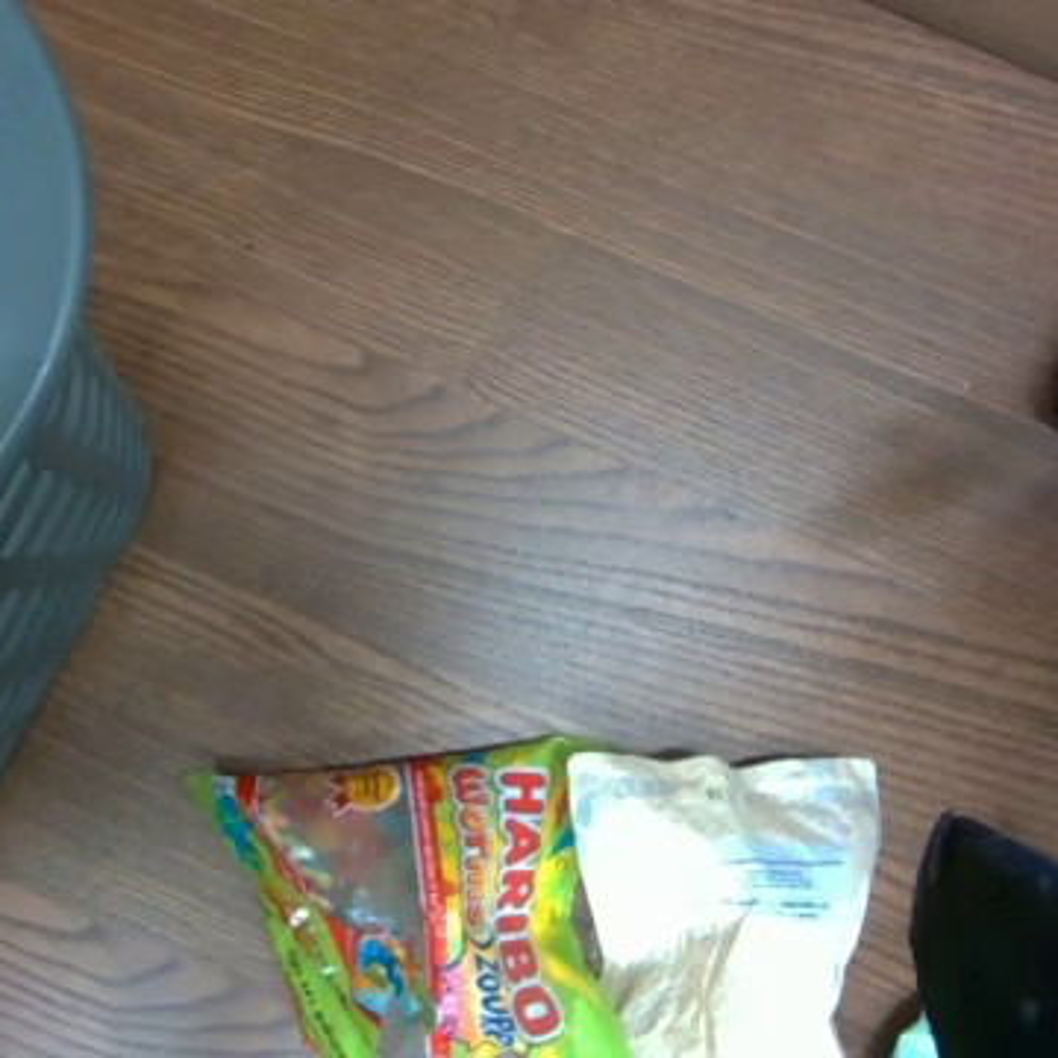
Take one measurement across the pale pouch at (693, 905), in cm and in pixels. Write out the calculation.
Physical span: about 11.1 cm
Edges: (592, 905), (865, 905)
Span in the image = 865 - 592 = 273 px
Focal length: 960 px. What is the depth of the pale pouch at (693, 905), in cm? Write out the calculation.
Distance from the camera = focal length * physical span / span in the image = 960 * 11.1 / 273 = 39.0 cm
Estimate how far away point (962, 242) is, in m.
0.450
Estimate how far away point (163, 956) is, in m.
0.423
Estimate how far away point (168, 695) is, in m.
0.430
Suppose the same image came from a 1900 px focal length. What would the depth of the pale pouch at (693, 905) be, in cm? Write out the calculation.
Distance from the camera = focal length * physical span / span in the image = 1900 * 11.1 / 273 = 77.3 cm
